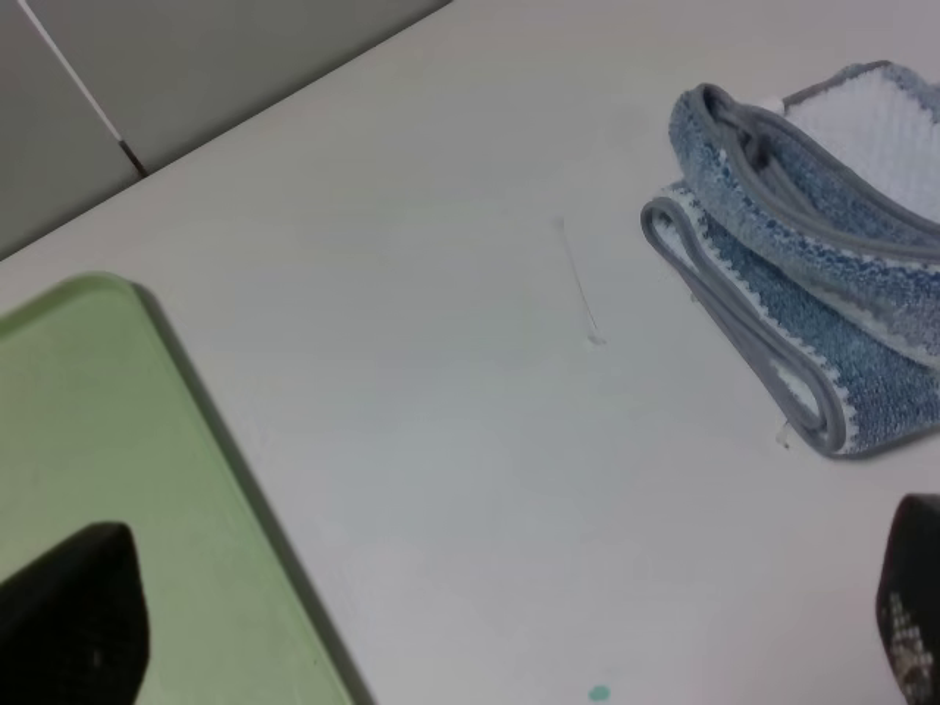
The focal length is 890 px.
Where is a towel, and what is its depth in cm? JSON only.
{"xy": [798, 226], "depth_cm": 39.8}
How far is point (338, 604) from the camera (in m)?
0.429
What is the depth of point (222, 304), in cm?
52.6
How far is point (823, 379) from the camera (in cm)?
39.2
